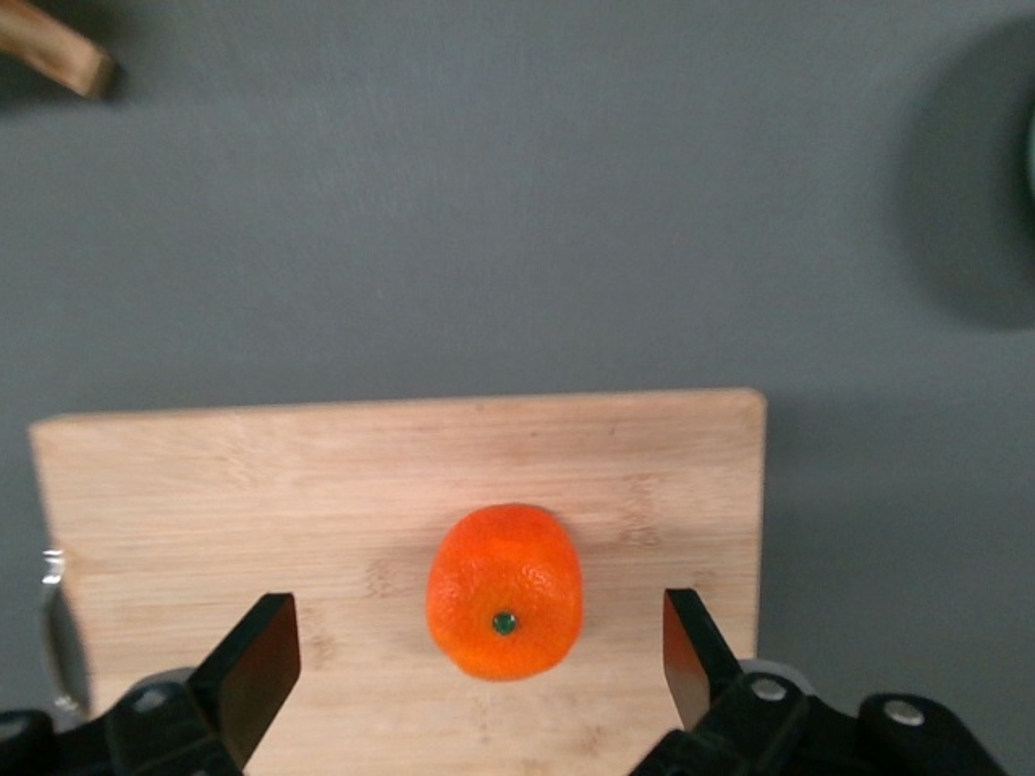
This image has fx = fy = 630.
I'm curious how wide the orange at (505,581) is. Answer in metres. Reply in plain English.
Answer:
Edge to edge, the orange at (505,581) spans 0.062 m.
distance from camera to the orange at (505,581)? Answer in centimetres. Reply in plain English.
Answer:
The estimated depth of the orange at (505,581) from the camera is 24.5 cm.
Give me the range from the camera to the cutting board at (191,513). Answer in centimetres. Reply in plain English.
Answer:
Along the camera's viewing axis, the cutting board at (191,513) is 29.0 cm out.
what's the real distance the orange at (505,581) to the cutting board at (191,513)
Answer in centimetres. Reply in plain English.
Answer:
The orange at (505,581) and the cutting board at (191,513) sit about 15.5 cm from each other.
